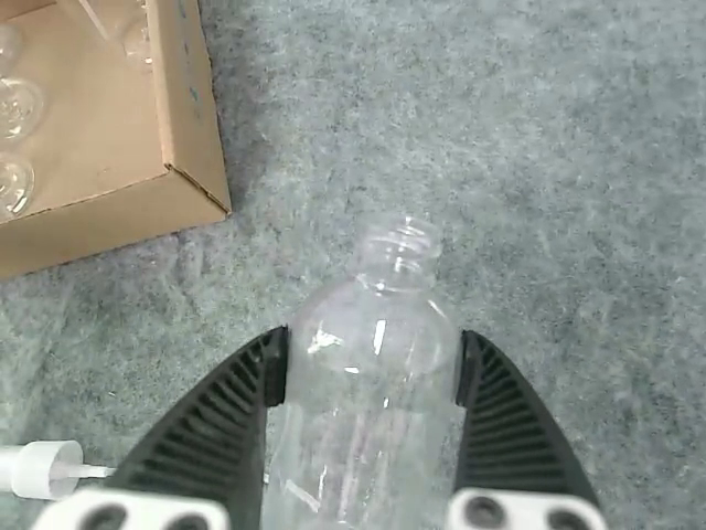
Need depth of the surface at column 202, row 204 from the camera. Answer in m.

0.227 metres

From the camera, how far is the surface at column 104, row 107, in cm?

27.1 centimetres

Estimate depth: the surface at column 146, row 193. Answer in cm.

20.4 centimetres

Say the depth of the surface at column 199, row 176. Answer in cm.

21.5 centimetres

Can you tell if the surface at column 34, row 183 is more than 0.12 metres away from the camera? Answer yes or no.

yes

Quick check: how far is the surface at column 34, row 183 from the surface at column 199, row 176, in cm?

11.4 centimetres

